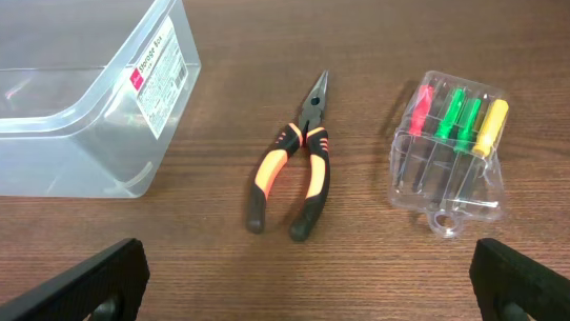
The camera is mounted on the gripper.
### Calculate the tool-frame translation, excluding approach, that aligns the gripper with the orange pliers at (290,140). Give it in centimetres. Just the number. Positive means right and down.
-1.2, 4.7

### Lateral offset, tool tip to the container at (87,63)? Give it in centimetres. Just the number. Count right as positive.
-24.8

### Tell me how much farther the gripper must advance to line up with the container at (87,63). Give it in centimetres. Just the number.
30.6

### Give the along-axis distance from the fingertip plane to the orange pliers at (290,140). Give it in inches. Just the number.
6.6

